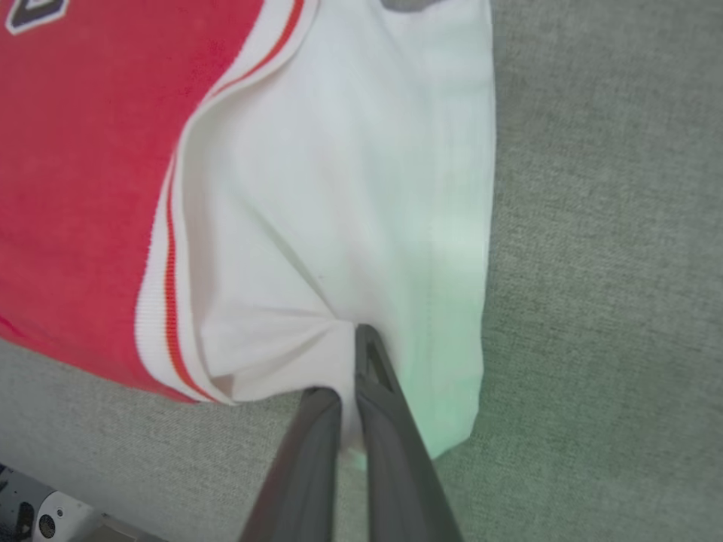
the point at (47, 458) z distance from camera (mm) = 132
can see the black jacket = No.
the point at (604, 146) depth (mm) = 103
